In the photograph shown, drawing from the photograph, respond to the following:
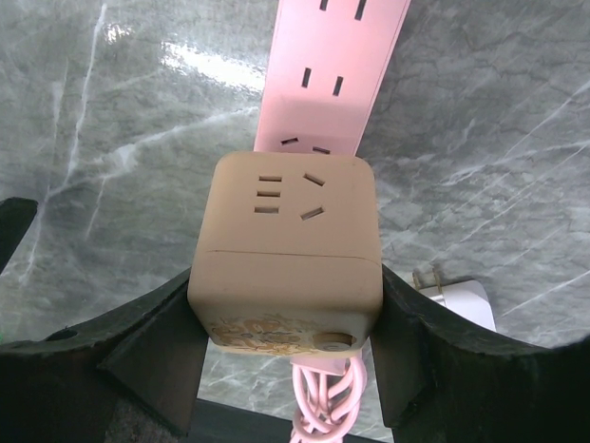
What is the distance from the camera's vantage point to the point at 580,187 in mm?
188

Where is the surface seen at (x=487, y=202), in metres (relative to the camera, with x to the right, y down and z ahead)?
(0.104, -0.010, 0.199)

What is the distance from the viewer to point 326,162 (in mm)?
133

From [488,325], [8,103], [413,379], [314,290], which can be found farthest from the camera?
[488,325]

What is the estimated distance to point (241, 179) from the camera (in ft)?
0.418

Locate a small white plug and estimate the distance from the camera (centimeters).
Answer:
[462,303], 22.7 centimeters

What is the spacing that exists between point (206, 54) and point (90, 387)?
14.8 cm

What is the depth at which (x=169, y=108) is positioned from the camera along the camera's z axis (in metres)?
0.188

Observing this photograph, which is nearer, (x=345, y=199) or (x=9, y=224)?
(x=345, y=199)

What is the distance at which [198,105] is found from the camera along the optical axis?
0.186 metres

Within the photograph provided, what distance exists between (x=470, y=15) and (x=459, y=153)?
62 mm

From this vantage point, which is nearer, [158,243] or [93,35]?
[93,35]

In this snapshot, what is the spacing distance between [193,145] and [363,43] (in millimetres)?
106

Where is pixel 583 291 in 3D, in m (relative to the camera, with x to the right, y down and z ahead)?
(0.182, 0.044, 0.230)

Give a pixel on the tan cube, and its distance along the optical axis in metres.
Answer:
[286,251], 0.108 metres

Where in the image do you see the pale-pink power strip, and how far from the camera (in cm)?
(324, 80), 14.3 cm

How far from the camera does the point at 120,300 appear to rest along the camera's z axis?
11.39 inches

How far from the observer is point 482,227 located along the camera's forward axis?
0.210 metres

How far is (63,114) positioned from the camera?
7.76 inches

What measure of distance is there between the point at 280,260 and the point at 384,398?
52 millimetres
